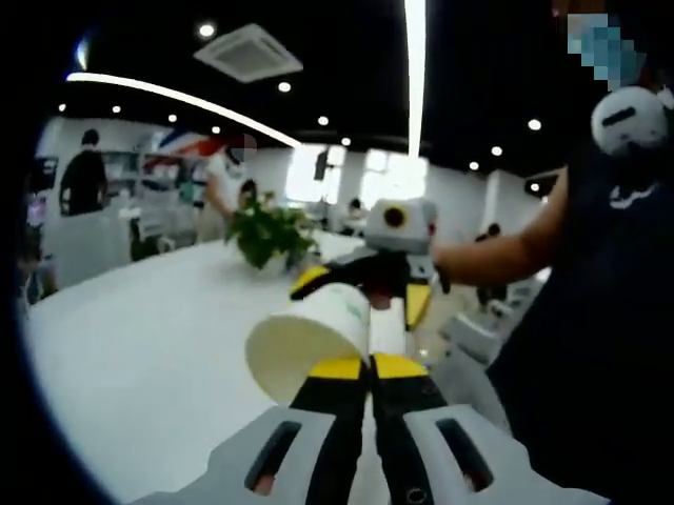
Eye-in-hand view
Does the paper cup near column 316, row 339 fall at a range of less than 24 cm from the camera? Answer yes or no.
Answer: yes
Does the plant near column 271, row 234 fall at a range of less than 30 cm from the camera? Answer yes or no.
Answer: no
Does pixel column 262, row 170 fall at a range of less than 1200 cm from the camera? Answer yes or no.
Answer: yes
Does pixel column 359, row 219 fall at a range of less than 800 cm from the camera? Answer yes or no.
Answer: yes
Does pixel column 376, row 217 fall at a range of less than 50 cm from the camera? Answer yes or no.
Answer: yes
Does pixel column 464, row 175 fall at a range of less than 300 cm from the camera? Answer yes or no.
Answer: no
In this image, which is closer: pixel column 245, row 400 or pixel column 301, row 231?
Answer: pixel column 245, row 400
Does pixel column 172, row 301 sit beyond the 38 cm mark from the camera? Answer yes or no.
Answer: yes
